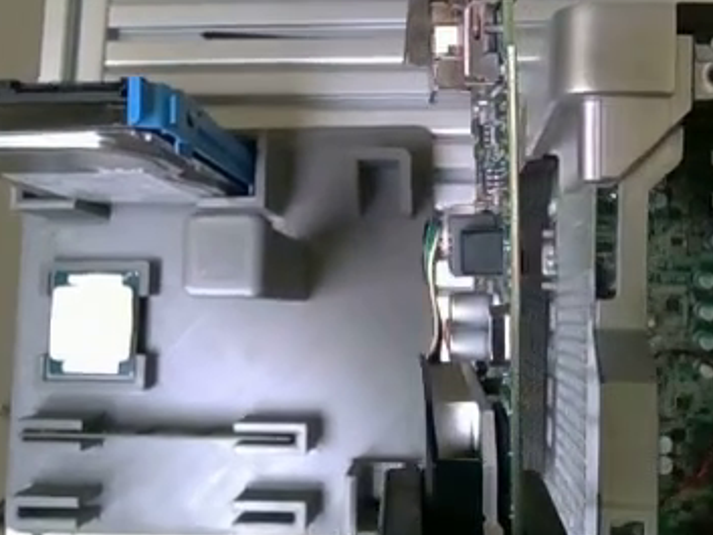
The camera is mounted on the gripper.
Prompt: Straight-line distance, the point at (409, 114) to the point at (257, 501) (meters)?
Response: 0.208 m

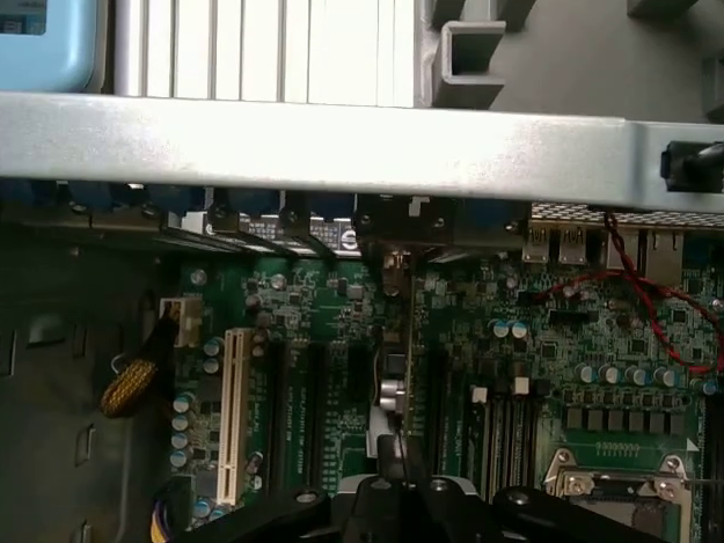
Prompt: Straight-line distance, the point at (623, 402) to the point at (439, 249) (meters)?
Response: 0.158 m

